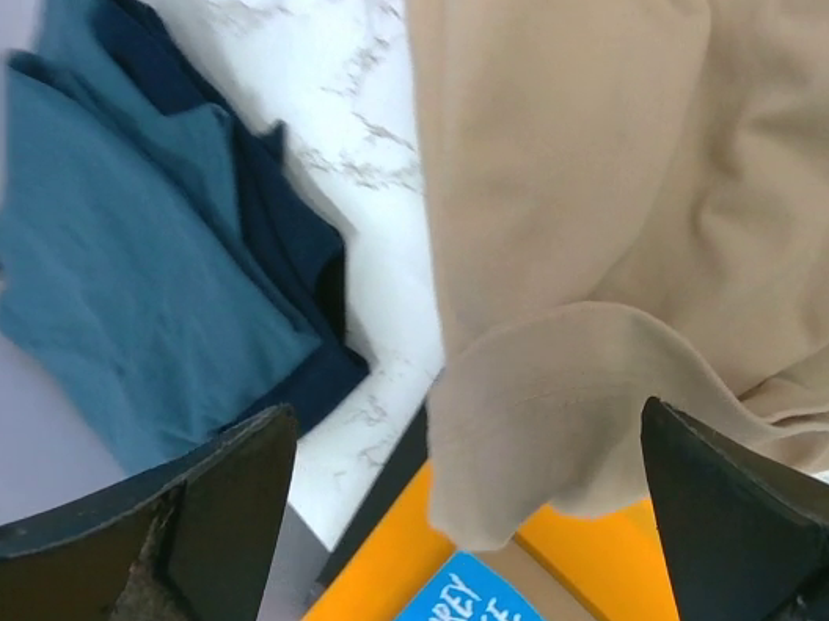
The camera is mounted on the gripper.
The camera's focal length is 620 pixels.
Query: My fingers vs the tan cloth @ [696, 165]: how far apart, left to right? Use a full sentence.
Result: The lateral offset of the tan cloth @ [696, 165] from the gripper fingertips is 7.5cm to the right.
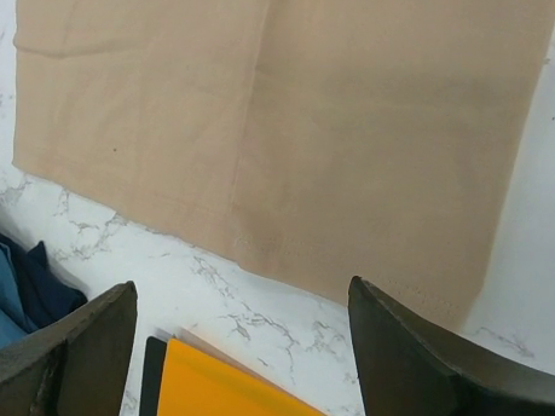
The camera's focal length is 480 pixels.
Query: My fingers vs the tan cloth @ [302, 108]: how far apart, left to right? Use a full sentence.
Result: The lateral offset of the tan cloth @ [302, 108] from the gripper fingertips is 3.0cm to the right.
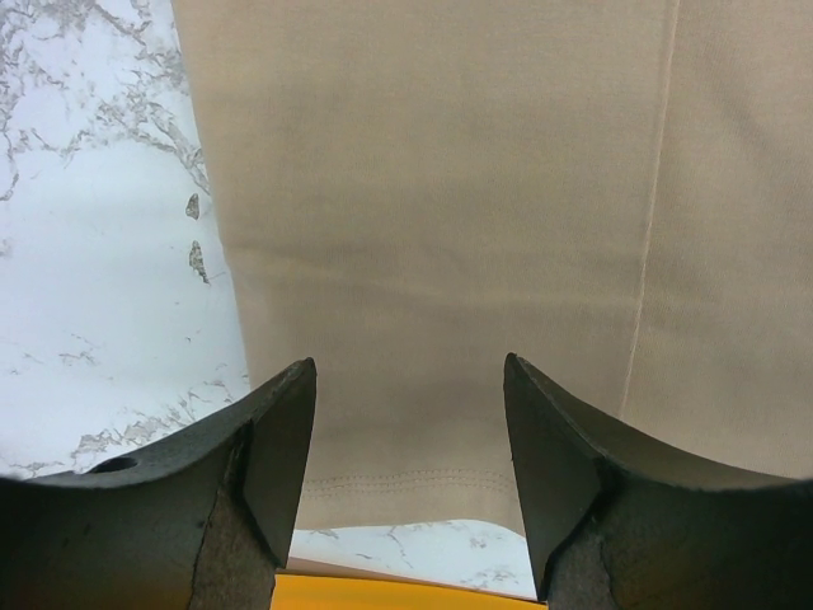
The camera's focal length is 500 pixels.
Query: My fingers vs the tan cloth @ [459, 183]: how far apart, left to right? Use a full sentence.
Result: The lateral offset of the tan cloth @ [459, 183] from the gripper fingertips is 1.6cm to the right.
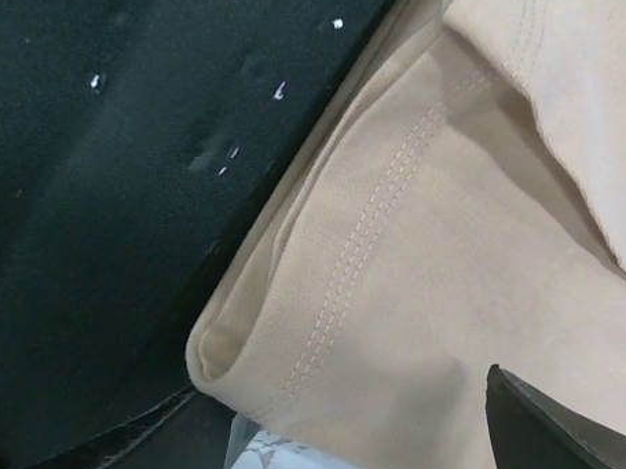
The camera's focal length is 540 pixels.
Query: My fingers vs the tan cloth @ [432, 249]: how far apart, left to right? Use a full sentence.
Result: The lateral offset of the tan cloth @ [432, 249] from the gripper fingertips is 2.1cm to the right.
